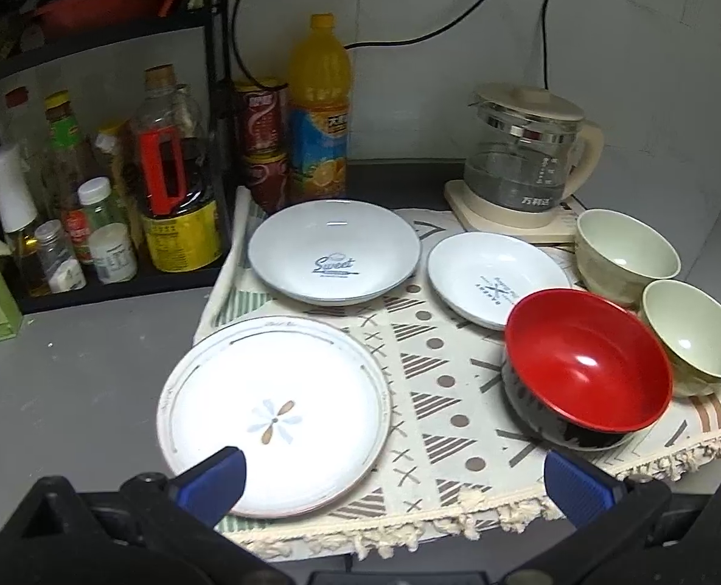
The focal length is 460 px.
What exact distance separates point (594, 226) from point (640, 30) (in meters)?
0.412

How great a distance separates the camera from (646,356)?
1.246ft

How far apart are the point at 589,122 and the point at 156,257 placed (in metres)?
0.624

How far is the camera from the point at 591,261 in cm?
51.4

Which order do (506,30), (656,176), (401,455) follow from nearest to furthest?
(401,455) < (506,30) < (656,176)

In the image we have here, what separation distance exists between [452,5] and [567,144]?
26.2cm

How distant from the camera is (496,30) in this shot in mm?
587

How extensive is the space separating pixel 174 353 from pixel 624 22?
84.6 cm

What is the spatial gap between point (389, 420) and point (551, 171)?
40.2 centimetres

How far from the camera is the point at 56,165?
0.447 meters

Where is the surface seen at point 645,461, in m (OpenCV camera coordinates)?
(0.288, 0.165, 0.370)

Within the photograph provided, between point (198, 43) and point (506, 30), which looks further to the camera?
point (506, 30)

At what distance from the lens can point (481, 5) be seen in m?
0.558

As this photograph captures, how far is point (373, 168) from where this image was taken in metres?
0.697

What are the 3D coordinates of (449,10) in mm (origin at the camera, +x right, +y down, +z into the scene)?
(119, -413, 558)

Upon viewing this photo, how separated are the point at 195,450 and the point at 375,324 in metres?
0.232

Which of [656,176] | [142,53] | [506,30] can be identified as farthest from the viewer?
[656,176]

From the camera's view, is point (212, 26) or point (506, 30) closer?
point (212, 26)

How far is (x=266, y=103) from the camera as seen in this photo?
1.824 feet

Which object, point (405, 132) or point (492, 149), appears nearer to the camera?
point (492, 149)

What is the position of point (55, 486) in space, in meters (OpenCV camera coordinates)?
(-0.065, 0.038, 0.073)

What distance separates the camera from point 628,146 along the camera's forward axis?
75.9 centimetres

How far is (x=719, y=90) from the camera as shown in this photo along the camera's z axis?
677mm
